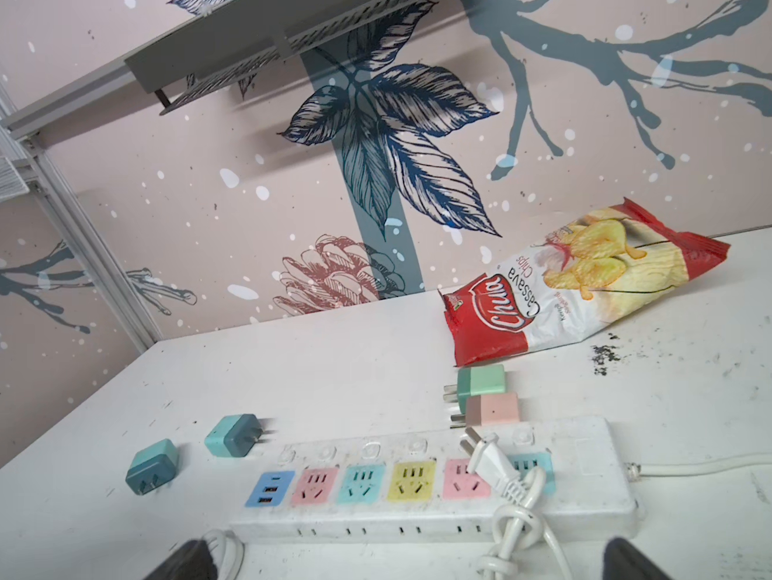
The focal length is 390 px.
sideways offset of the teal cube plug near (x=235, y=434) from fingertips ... left: 0.180 m
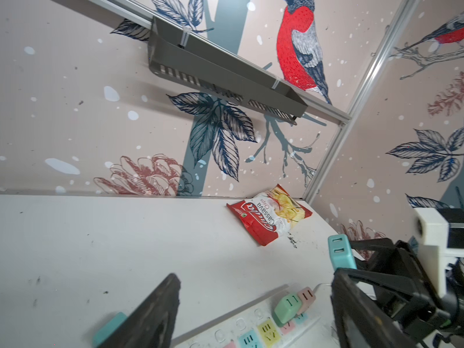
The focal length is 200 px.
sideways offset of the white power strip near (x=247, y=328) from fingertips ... left: 0.010 m
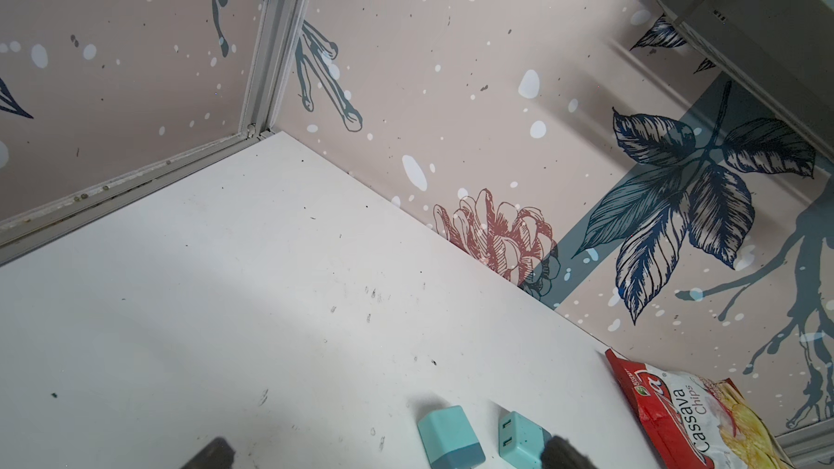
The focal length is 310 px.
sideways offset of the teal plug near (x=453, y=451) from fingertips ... right: 0.056 m
